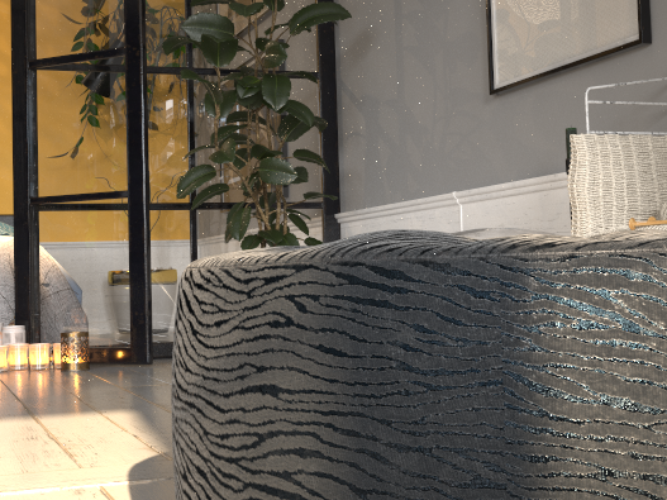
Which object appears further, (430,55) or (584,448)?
(430,55)

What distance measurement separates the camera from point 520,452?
790mm

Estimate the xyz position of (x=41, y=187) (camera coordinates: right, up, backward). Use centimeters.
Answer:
(-117, 25, -446)

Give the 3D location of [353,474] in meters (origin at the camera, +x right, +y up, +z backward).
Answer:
(0.01, -0.17, -0.84)

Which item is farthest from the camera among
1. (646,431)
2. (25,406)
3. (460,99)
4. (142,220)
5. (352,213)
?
(352,213)

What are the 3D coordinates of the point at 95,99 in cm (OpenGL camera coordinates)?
(-93, 59, -435)

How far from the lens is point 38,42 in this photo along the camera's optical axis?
447cm

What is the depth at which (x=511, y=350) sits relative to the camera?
0.80 metres

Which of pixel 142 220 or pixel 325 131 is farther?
pixel 325 131

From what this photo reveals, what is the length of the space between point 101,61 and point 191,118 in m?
0.54

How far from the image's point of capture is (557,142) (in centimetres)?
328

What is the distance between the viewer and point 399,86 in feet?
14.2

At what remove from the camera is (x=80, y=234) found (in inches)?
172

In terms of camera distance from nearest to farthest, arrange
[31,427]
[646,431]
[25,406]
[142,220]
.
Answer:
[646,431]
[31,427]
[25,406]
[142,220]

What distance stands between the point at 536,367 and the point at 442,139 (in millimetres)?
3249

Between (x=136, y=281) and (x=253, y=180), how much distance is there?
0.60 meters

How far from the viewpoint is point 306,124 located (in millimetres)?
4591

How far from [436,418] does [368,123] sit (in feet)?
12.8

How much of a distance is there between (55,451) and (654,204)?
1.49 meters

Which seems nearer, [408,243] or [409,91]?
[408,243]

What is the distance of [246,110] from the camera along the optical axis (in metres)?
4.85

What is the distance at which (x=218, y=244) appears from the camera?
4784mm

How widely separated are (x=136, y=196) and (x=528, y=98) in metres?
1.60
